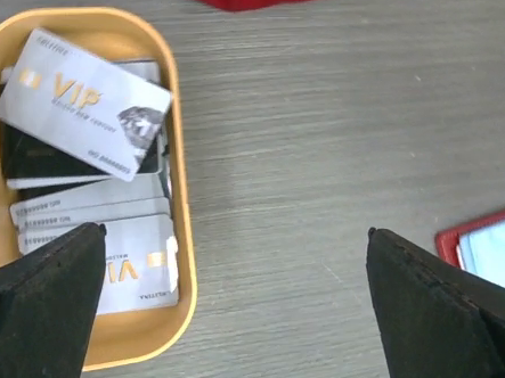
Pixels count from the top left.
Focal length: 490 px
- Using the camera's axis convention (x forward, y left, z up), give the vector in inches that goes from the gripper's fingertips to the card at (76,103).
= (4.6, 3.4, 2.2)
